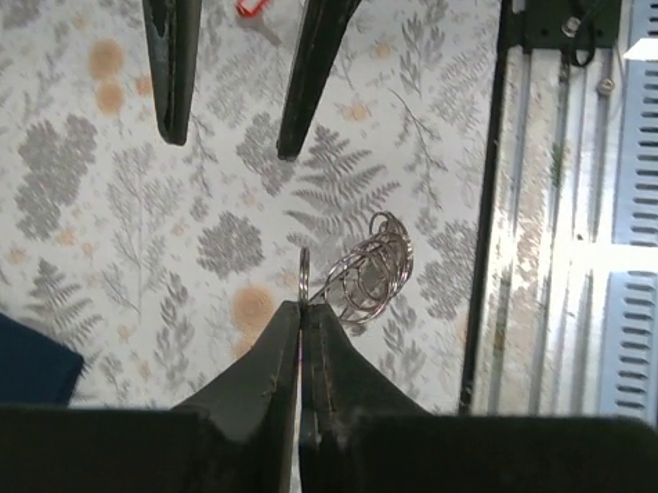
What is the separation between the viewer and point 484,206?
1.442 feet

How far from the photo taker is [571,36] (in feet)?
1.406

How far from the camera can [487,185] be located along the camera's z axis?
441 mm

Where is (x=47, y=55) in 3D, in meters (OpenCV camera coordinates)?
(-0.287, -0.194, 0.533)

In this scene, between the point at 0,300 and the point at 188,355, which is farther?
the point at 0,300

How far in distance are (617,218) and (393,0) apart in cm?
25.9

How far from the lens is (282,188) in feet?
1.549

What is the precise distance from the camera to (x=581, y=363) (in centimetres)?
41.6

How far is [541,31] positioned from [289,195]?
0.804ft

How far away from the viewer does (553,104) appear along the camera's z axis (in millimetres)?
434

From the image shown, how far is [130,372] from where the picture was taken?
1.594ft

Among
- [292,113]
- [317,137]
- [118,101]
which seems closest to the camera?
[292,113]

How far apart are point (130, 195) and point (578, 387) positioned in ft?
1.371

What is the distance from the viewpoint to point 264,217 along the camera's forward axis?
0.473m

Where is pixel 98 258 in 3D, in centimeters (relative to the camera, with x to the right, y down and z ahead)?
(-21.9, 1.2, 50.2)

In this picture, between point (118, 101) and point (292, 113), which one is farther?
point (118, 101)

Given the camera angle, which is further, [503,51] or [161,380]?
[161,380]

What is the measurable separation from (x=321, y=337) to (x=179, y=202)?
0.408 metres

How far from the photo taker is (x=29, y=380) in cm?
48.1

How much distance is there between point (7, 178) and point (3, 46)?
0.469 ft

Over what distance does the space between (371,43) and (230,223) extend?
0.657 ft

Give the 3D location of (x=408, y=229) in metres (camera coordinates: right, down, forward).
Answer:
(0.065, -0.014, 0.449)

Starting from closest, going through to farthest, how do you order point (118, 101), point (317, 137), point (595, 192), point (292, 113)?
1. point (292, 113)
2. point (595, 192)
3. point (317, 137)
4. point (118, 101)
